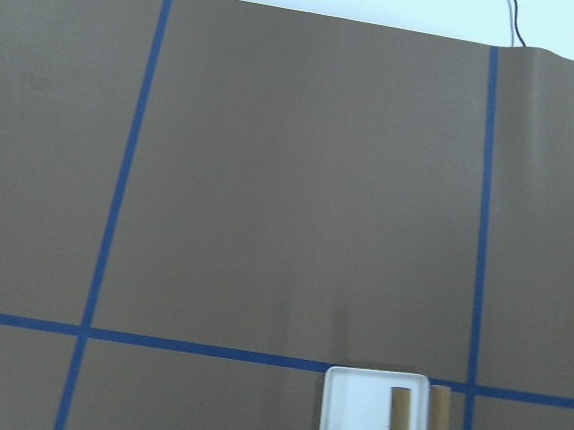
**Question:** Work out how far the spot at pixel [194, 48] is from the camera's viewpoint.
1: 106.0 cm
2: 13.5 cm
3: 53.3 cm
4: 26.8 cm
**Answer:** 3

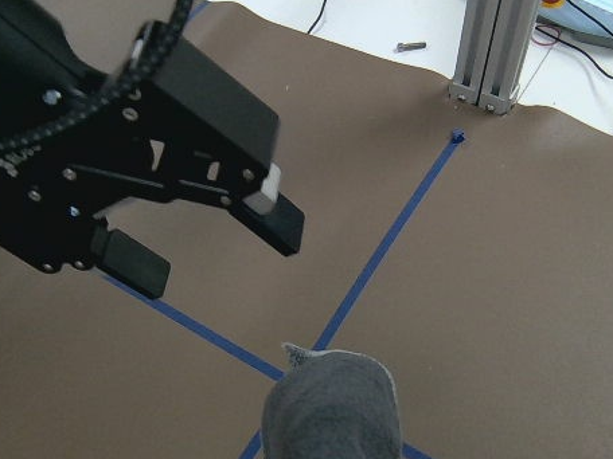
**Question:** Work out how far the spot at pixel [0, 34] is from the camera's viewpoint.
1: 9.5 cm
2: 20.5 cm
3: 6.4 cm
4: 13.9 cm
**Answer:** 2

